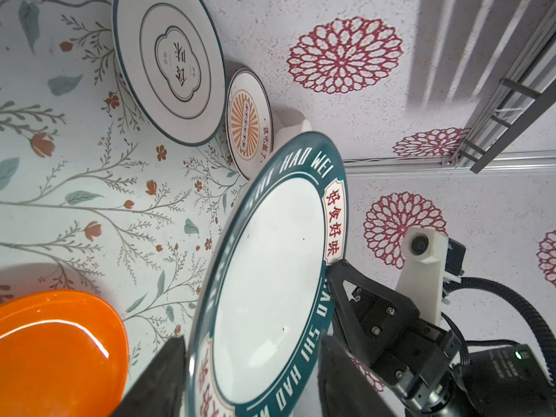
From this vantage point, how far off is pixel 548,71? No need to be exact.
Approximately 0.37 meters.

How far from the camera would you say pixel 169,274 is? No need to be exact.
Somewhere near 0.30 meters.

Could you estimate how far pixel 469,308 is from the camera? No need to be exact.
Pixel 469,308 sits about 0.73 meters away.

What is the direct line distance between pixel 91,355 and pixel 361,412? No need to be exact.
About 0.24 meters.

